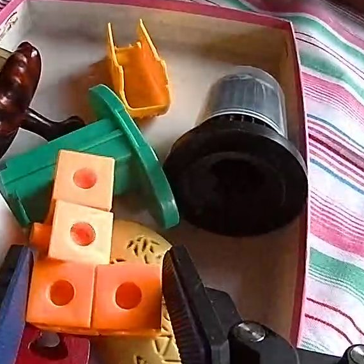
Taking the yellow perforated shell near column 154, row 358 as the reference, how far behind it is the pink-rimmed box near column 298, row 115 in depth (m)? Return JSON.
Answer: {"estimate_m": 0.070}
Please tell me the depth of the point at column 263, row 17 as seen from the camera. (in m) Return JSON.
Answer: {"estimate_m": 0.232}
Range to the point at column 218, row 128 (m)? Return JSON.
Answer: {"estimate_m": 0.142}
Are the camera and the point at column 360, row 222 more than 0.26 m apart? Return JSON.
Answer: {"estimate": false}
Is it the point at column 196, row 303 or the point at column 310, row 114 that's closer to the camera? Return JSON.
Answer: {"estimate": "point at column 196, row 303"}
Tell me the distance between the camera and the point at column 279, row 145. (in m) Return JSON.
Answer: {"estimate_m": 0.137}
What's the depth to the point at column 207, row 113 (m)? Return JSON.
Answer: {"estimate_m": 0.160}
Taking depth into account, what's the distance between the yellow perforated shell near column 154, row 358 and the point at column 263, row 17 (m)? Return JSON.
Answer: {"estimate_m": 0.204}
